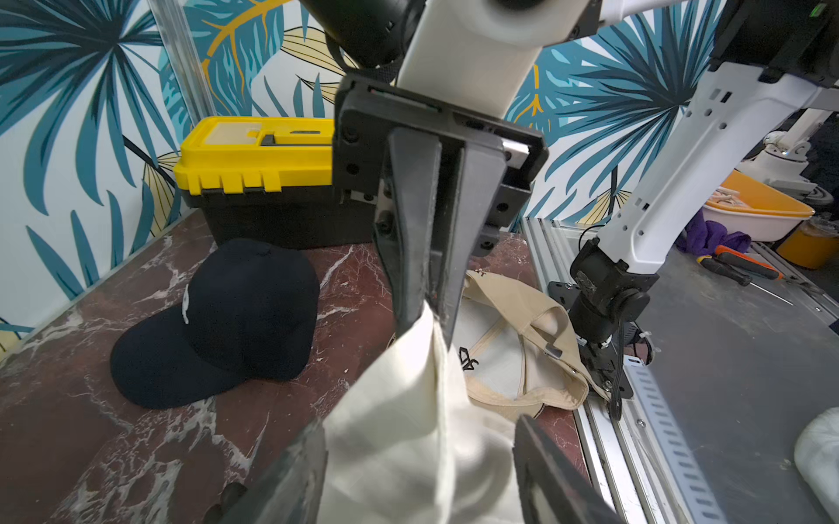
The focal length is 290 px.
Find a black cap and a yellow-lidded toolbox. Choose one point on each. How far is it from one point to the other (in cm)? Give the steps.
Black cap: pixel (237, 333), depth: about 33.1 cm
Yellow-lidded toolbox: pixel (254, 166), depth: about 43.6 cm
Difference in the image plane: about 21.2 cm
Depth difference = 43.6 - 33.1 = 10.5 cm
Total distance = sqrt(difference in the image plane^2 + depth difference^2) = sqrt(21.2^2 + 10.5^2) = 23.7 cm
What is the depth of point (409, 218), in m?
0.110
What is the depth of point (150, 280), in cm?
46.7
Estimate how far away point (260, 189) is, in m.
0.442
